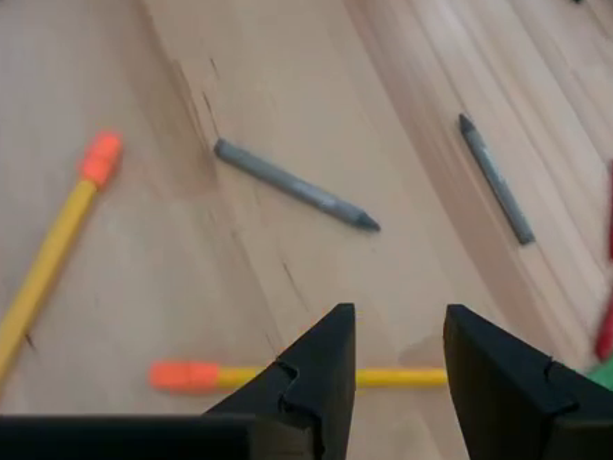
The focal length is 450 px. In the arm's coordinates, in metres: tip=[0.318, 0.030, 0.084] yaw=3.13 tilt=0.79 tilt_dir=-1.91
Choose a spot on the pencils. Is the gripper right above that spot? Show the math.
Pencils: at (388, 377)
Spot straight below the gripper: (315, 367)
Gap right in the picture ≈ 0.033 m
Gap up in the picture ≈ -0.004 m
Picture right, in the arm's axes = (cos(yaw), sin(yaw)) = (cos(3.13), sin(3.13)) = (-1.000, 0.012)
Picture up, in the arm's axes = (-sin(yaw), cos(yaw)) = (-0.012, -1.000)
Move = gap right × picture right + gap up × picture up = 0.033 × (-1.000, 0.012) + (-0.004) × (-0.012, -1.000) = (-0.033, 0.004) m
Target = tip + move = (0.318, 0.030) + (-0.033, 0.004) = (0.285, 0.034) m
Distance to move = √((-0.033)² + 0.004²) = 0.033 m
Lined up (within 0.02 m)? 0.033 ≥ 0.02, so no
